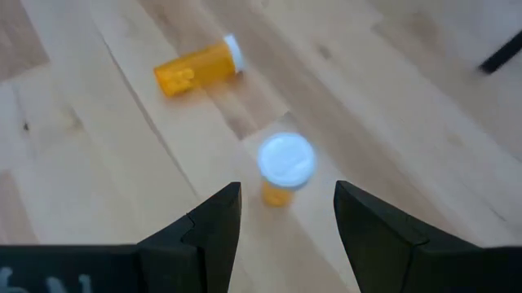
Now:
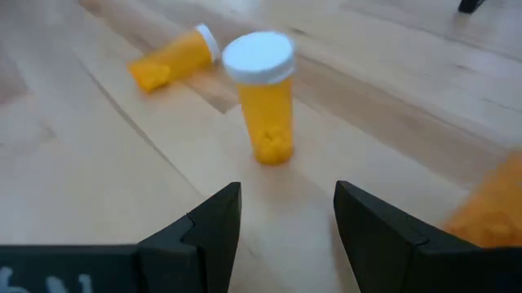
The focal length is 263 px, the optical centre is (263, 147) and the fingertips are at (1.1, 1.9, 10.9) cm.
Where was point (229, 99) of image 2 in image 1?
[246, 123]
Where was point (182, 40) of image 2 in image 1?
[208, 50]
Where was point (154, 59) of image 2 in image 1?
[179, 66]
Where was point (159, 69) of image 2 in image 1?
[183, 76]
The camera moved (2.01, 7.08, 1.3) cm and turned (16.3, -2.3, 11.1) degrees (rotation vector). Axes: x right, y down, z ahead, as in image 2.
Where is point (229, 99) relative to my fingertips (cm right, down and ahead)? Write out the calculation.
In image 1: (246, 123)
Lens distortion: small
Without the rotation = (246, 123) rotated by (-16.3, 2.3, -11.1) degrees = (259, 201)
Shift in y = 201 − 99 = 102 px
Pixels from centre = 201 − 147 = 54 px
Depth = (focal length × move down − pixels from centre × move ahead) ÷ shift = (263 × 7.08 − 54 × 1.3) ÷ 102 = (1862.04 − 70.2) ÷ 102 = 1791.84 ÷ 102 = 17.6 cm
Right of the camera = (x − centre x) × depth ÷ focal length = (229 − 263) × 17.6 ÷ 263 = -2.3 cm
Down from the camera = (y − centre y) × depth ÷ focal length = (99 − 147) × 17.6 ÷ 263 = -3.2 cm
Offset = (right, down, depth) − fingertips = (-2.3, -3.2, 17.6) − (1.1, 1.9, 10.9) = (-3.4, -5.1, 6.7) cm
Would closing now pinch that exact spot? no
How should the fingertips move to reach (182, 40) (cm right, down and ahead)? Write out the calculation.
In image 1: (208, 50)
Lens distortion: small
Without the rotation = (208, 50) rotated by (-16.3, 2.3, -11.1) degrees = (212, 139)
Shift in y = 139 − 40 = 99 px
Pixels from centre = 139 − 147 = -8 px
Depth = (focal length × move down − pixels from centre × move ahead) ÷ shift = (263 × 7.08 − (-8) × 1.3) ÷ 99 = (1862.04 − (-10.4)) ÷ 99 = 1872.44 ÷ 99 = 18.9 cm
Right of the camera = (x − centre x) × depth ÷ focal length = (182 − 263) × 18.9 ÷ 263 = -5.8 cm
Down from the camera = (y − centre y) × depth ÷ focal length = (40 − 147) × 18.9 ÷ 263 = -7.7 cm
Offset = (right, down, depth) − fingertips = (-5.8, -7.7, 18.9) − (1.1, 1.9, 10.9) = (-6.9, -9.6, 8.0) cm
Would closing now pinch that exact spot? no
